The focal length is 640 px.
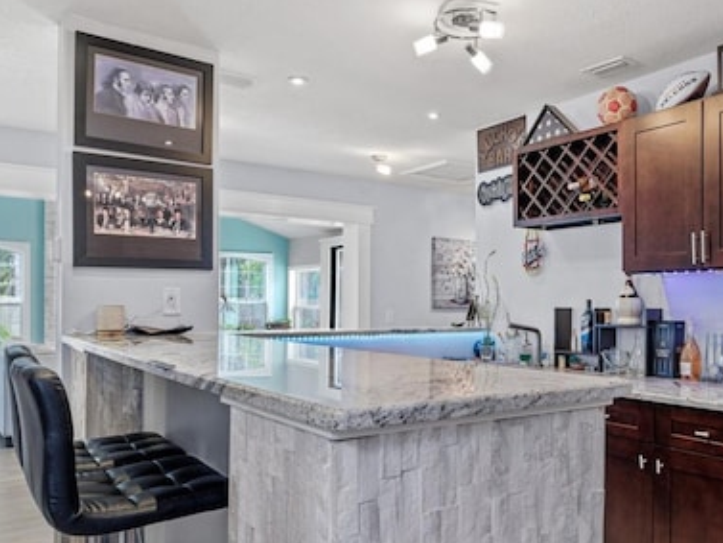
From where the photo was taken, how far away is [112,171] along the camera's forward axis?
10.3 ft

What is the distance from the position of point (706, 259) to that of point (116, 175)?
2712 millimetres

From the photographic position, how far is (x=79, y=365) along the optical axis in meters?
2.81

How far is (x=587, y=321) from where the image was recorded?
139 inches

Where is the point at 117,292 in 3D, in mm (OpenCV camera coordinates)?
(-1126, 106, 3177)

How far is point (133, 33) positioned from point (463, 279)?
4707mm

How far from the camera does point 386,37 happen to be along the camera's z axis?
3.11 m

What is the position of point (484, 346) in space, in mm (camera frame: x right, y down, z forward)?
(848, 513, 4288)

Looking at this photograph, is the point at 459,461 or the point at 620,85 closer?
the point at 459,461

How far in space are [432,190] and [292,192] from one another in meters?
1.63

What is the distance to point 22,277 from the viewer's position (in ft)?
30.9

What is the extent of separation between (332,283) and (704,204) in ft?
21.2

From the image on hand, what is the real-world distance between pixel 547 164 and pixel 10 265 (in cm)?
823

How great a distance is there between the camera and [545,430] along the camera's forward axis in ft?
3.79

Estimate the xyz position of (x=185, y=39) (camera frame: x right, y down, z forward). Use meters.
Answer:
(-0.82, -1.10, 3.26)

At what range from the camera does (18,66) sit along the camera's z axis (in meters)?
3.72

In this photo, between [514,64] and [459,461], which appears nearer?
[459,461]

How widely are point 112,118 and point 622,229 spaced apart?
254cm

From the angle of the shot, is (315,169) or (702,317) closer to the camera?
(702,317)

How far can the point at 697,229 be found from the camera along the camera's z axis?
2.75 m

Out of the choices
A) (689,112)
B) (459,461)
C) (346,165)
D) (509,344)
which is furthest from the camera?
(346,165)

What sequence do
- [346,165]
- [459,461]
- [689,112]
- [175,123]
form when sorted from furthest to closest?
[346,165] → [175,123] → [689,112] → [459,461]

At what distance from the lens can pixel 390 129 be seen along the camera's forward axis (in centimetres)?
478
